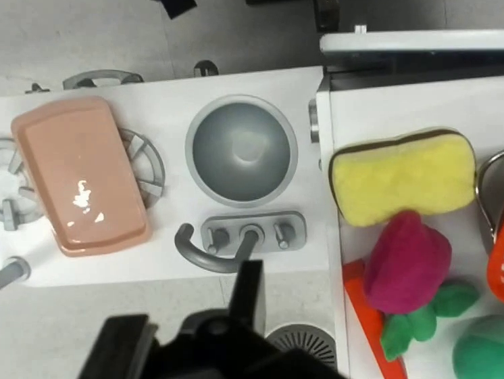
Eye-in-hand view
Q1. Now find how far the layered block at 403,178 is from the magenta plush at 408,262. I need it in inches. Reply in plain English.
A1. As the crow flies, the magenta plush at 408,262 to the layered block at 403,178 is 2 inches.

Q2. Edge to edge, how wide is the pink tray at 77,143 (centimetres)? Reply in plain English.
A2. The real-world width of the pink tray at 77,143 is close to 15 centimetres.

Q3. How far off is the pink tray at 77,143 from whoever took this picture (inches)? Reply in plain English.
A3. The camera is separated from the pink tray at 77,143 by 28 inches.

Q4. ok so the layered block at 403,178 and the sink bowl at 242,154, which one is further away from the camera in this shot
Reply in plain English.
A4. Of the layered block at 403,178 and the sink bowl at 242,154, the more distant from the viewpoint is the sink bowl.

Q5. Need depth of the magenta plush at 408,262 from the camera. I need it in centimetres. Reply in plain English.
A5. Seen from the camera, the magenta plush at 408,262 lies at a depth of 29 centimetres.

